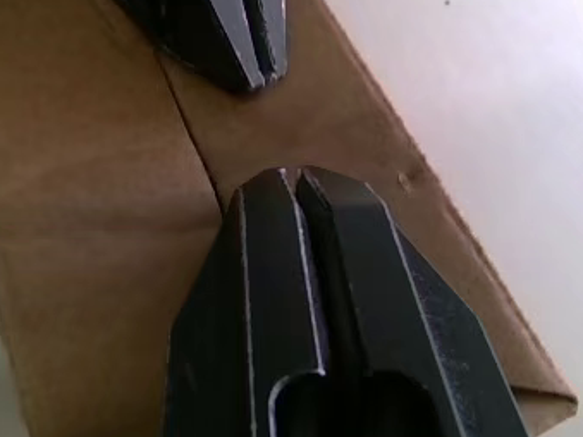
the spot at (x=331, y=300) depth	3 inches
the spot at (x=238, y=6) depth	4 inches
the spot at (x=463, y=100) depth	8 inches
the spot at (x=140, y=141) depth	4 inches
